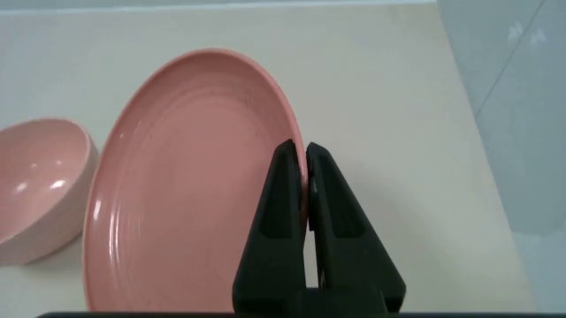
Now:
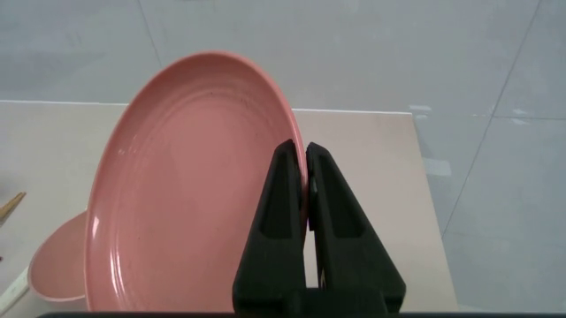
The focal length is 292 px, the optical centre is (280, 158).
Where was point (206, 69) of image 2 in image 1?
moved
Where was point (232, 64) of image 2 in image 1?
moved
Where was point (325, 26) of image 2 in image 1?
out of view
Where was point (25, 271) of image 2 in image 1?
out of view
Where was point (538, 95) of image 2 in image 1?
out of view
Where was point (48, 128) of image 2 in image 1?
out of view
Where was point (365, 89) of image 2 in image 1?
out of view
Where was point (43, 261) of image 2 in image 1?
out of view
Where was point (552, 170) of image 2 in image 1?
out of view
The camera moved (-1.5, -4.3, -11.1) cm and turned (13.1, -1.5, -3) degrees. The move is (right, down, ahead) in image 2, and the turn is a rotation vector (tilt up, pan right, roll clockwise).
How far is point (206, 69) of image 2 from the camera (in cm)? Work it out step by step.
In image 1: it moved, so can't triangulate
Depth ≈ 16.5 cm
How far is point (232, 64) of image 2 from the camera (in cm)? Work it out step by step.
In image 1: it moved, so can't triangulate
Depth ≈ 15.4 cm
